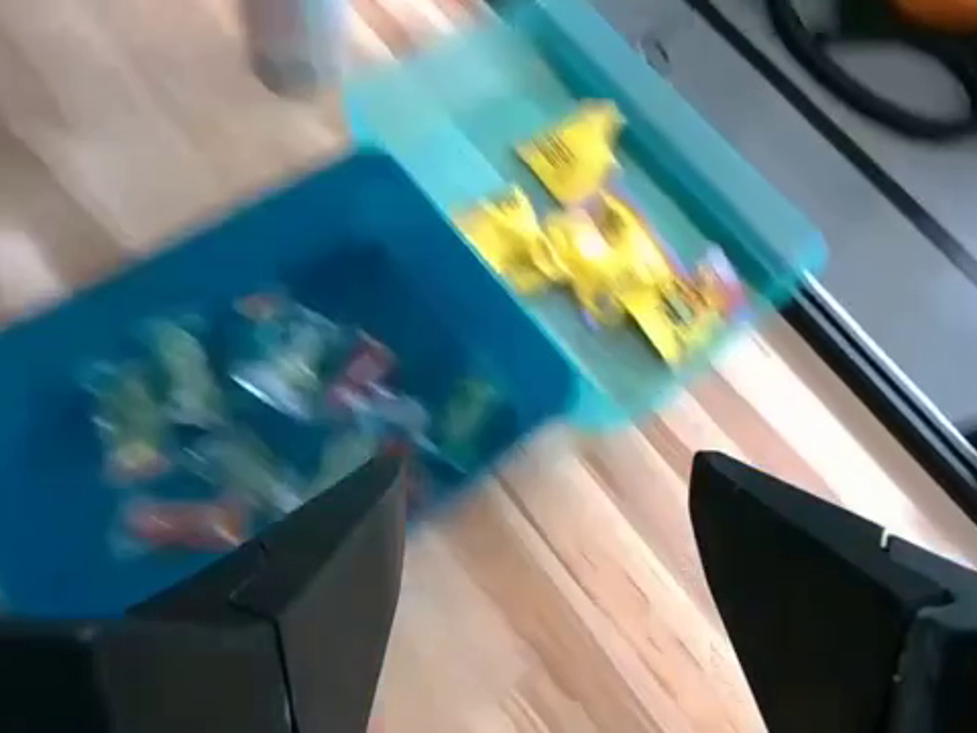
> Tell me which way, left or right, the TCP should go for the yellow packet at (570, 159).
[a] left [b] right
b
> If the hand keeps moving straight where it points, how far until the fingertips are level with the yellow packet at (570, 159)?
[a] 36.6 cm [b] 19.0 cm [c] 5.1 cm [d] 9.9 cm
a
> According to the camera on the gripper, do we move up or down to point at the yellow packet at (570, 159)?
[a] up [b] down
a
